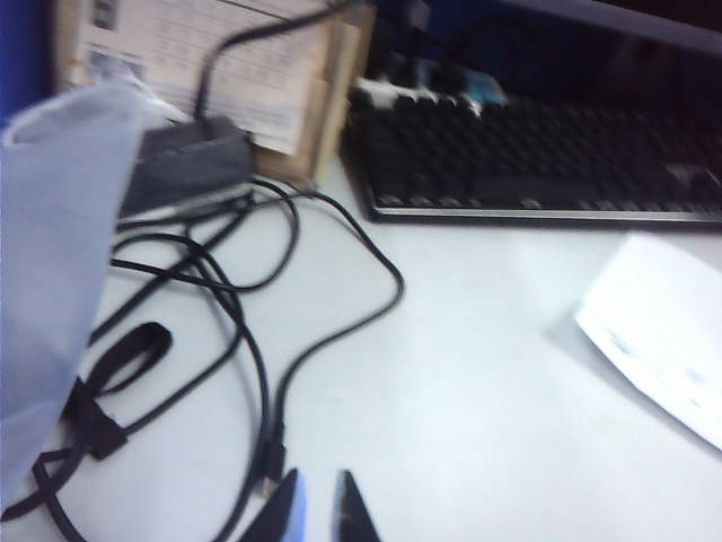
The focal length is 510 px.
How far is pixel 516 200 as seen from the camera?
39.9 cm

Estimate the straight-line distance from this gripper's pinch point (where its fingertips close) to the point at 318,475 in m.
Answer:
0.150

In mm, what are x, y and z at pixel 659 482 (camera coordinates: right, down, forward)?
(151, 110, 270)

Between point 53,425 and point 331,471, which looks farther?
point 331,471

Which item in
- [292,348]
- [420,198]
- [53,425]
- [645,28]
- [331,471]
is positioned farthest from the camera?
[645,28]

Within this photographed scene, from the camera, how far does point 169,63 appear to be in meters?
0.334

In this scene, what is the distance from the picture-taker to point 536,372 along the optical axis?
0.308 metres

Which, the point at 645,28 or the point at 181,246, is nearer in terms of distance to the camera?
the point at 181,246

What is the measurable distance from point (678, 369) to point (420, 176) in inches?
8.52

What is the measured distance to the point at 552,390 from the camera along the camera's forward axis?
0.300 metres

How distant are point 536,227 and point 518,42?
0.790ft

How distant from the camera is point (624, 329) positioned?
0.354 metres

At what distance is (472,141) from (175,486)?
1.087 feet

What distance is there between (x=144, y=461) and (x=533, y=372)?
0.214 meters

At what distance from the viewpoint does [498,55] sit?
0.550 metres

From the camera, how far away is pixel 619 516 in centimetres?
25.1

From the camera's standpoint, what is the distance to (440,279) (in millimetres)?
351

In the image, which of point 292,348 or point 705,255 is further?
point 705,255

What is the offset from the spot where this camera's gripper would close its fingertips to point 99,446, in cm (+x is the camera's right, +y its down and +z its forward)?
(-10.4, 3.5, 12.1)

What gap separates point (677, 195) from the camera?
0.450 m

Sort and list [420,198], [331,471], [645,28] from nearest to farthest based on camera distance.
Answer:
[331,471]
[420,198]
[645,28]

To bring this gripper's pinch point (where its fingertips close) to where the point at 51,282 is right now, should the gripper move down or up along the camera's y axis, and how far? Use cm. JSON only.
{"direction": "up", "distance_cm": 3.3}

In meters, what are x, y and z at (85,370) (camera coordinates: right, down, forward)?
(-0.136, 0.047, 0.246)

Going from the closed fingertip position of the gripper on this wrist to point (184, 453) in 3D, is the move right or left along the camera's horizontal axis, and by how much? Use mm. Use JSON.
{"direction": "left", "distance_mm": 73}

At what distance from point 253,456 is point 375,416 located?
6.4 cm

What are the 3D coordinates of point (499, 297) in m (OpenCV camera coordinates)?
(0.088, 0.017, 0.350)

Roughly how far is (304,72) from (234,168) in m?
0.079
